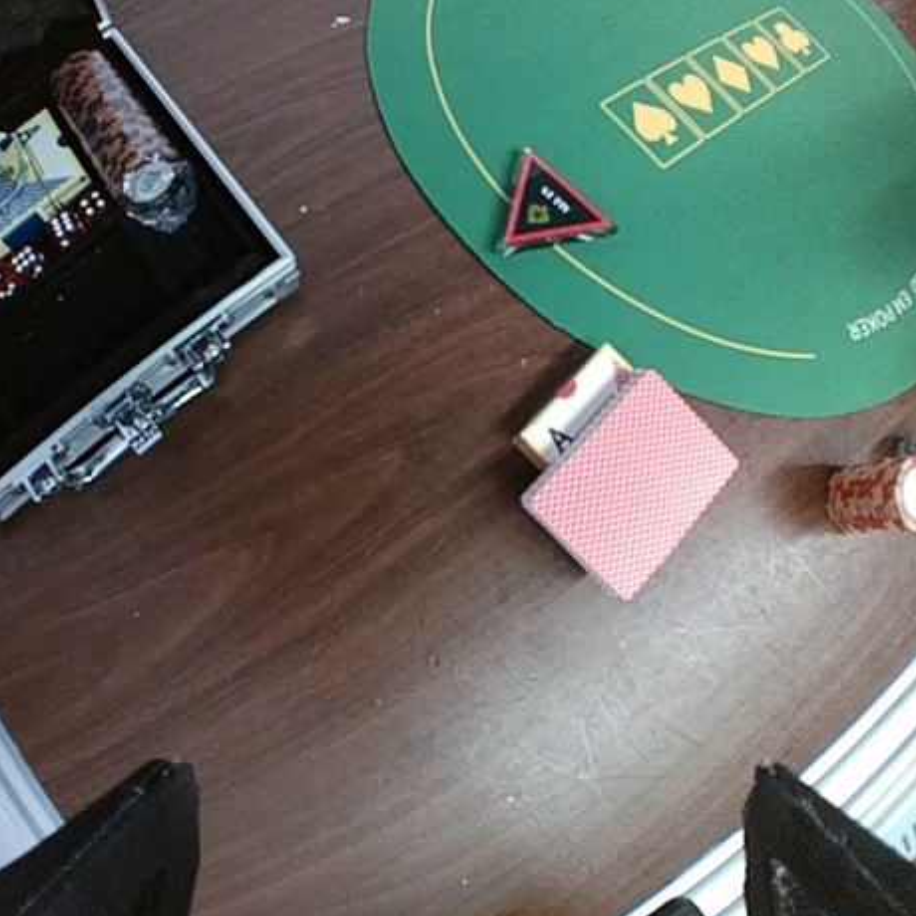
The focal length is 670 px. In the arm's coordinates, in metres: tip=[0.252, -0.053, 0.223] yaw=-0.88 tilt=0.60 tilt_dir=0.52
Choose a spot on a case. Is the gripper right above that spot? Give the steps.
Case: pixel (120, 335)
Spot straight below the gripper: (411, 652)
Offset right in the image ≈ -0.144 m
Offset up in the image ≈ 0.145 m
Image right, in the arm's axes = (cos(yaw), sin(yaw)) = (cos(-0.88), sin(-0.88)) = (0.637, -0.771)
Image up, in the arm's axes = (-sin(yaw), cos(yaw)) = (0.771, 0.637)
Move = offset right × image right + offset up × image up = -0.144 × (0.637, -0.771) + 0.145 × (0.771, 0.637) = (0.020, 0.203) m
Goal = tip + move = (0.252, -0.053) + (0.020, 0.203) = (0.272, 0.150) m
Distance to move = √(0.020² + 0.203²) = 0.204 m
Lined up (within 0.02 m)? 0.204 ≥ 0.02, so no
